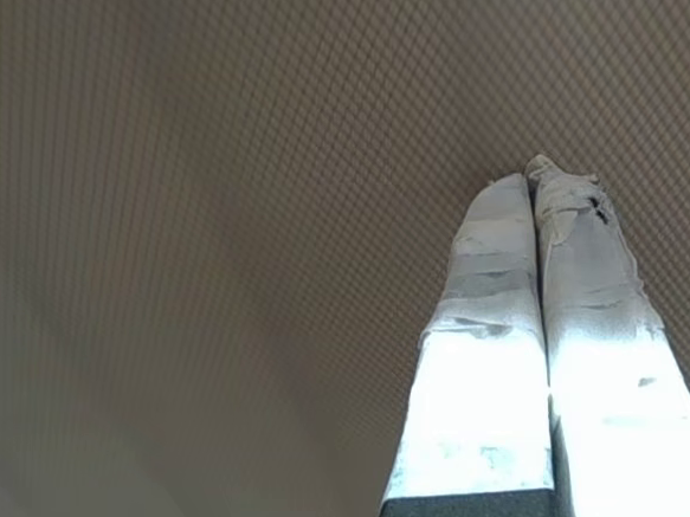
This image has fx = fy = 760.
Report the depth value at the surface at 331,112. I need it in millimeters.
248 mm

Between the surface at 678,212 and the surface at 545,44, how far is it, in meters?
0.075 m

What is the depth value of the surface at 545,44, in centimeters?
21.9 cm

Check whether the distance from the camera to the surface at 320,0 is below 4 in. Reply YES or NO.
NO

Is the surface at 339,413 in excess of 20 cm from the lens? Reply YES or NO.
YES

